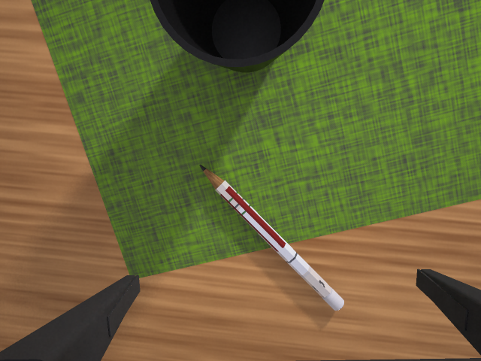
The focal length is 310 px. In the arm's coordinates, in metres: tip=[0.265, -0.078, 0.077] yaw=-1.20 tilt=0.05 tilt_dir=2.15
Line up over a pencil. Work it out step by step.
Pencil: pixel (275, 241)
Where the gripper would land: (268, 200)
Error right in the image ~ 0.004 m
Error up in the image ~ -0.027 m
Image right, in the arm's axes = (cos(yaw), sin(yaw)) = (cos(-1.20), sin(-1.20)) = (0.362, -0.932)
Image up, in the arm's axes = (-sin(yaw), cos(yaw)) = (0.932, 0.362)
Move = error right * image right + error up * image up = 0.004 * (0.362, -0.932) + (-0.027) * (0.932, 0.362) = (-0.024, -0.014) m
New position = tip + move = (0.265, -0.078) + (-0.024, -0.014) = (0.241, -0.092) m
Length of the move = sqrt((-0.024)**2 + (-0.014)**2) = 0.028 m
Lined up to begin with (within 0.02 m)? 0.028 >= 0.02, so no
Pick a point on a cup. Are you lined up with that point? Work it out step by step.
Cup: pixel (237, 28)
Where the gripper would land: (268, 200)
Error right in the image ~ -0.018 m
Error up in the image ~ 0.116 m
Image right, in the arm's axes = (cos(yaw), sin(yaw)) = (cos(-1.20), sin(-1.20)) = (0.362, -0.932)
Image up, in the arm's axes = (-sin(yaw), cos(yaw)) = (0.932, 0.362)
Move = error right * image right + error up * image up = -0.018 * (0.362, -0.932) + 0.116 * (0.932, 0.362) = (0.102, 0.059) m
New position = tip + move = (0.265, -0.078) + (0.102, 0.059) = (0.367, -0.019) m
Length of the move = sqrt(0.102**2 + 0.059**2) = 0.118 m
Lined up (within 0.02 m)? 0.118 >= 0.02, so no
